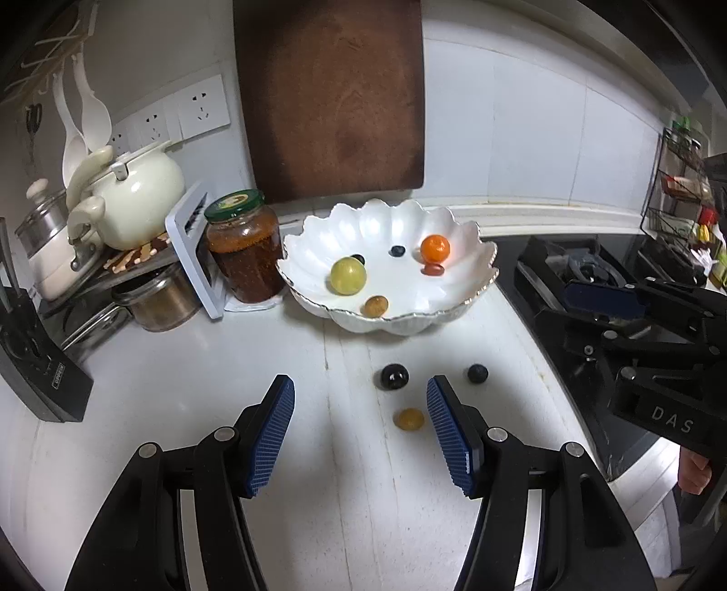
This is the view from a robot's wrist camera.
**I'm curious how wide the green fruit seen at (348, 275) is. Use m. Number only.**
0.048

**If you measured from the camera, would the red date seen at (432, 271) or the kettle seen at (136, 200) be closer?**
kettle

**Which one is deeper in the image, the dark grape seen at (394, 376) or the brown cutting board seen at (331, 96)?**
brown cutting board

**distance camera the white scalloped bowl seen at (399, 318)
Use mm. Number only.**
248

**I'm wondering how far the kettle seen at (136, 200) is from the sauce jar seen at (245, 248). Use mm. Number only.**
167

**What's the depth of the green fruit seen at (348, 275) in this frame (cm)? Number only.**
34.6

